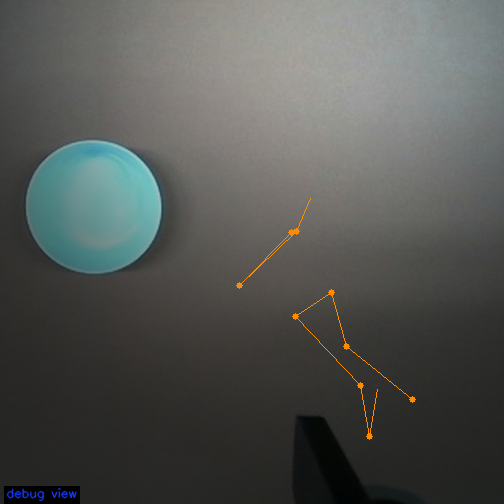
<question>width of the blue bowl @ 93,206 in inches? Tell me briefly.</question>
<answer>The estimated width of the blue bowl @ 93,206 is 4.8 in.</answer>
